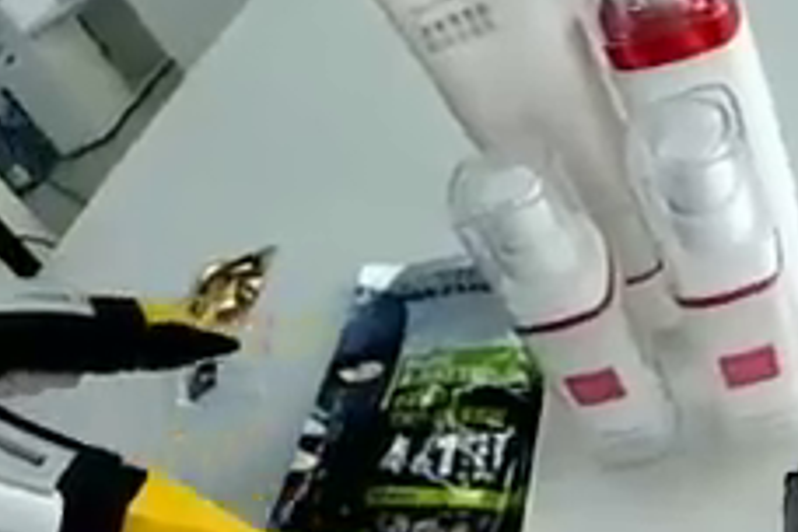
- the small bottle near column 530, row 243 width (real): 30 millimeters
